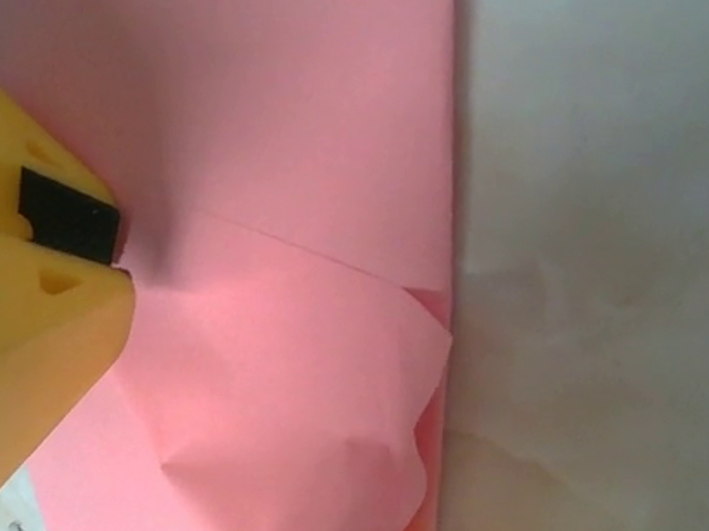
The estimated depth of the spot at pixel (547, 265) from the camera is 0.081m.
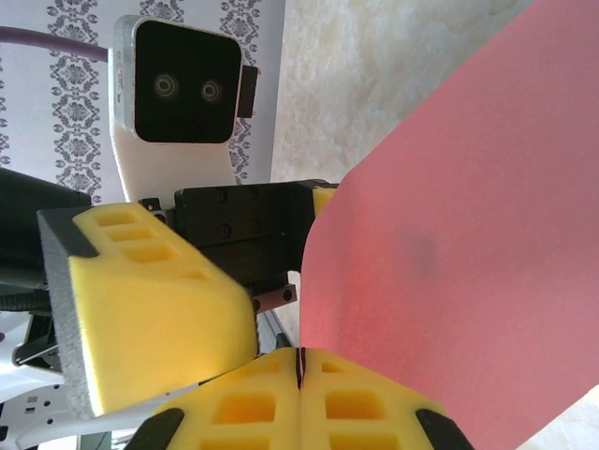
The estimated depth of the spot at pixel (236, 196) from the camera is 0.162m.
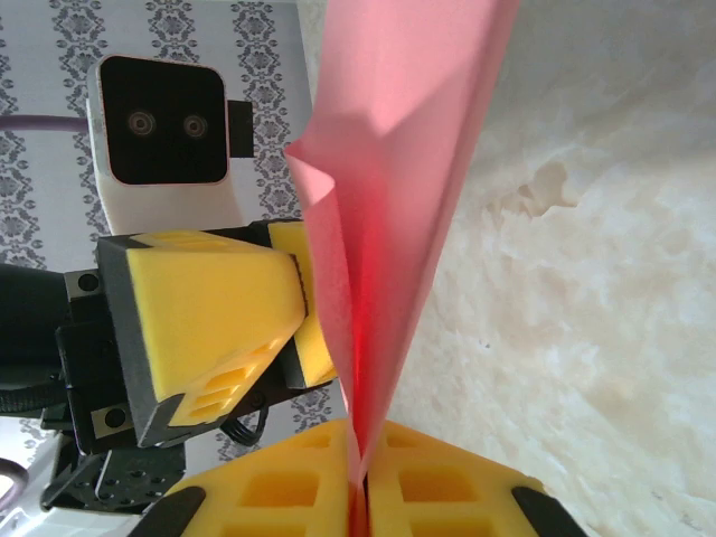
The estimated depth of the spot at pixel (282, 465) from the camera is 0.071m.
